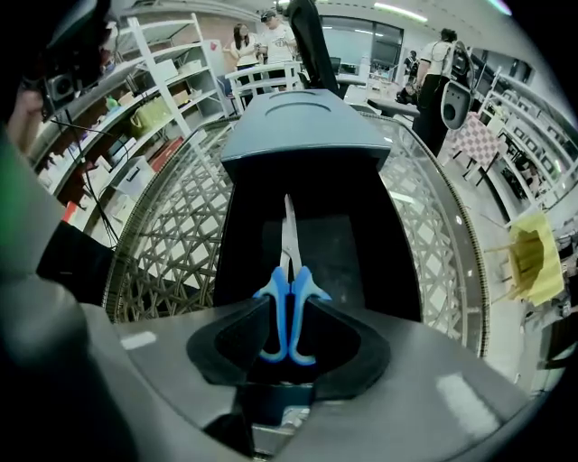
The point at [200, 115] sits 5.8ft from the camera.
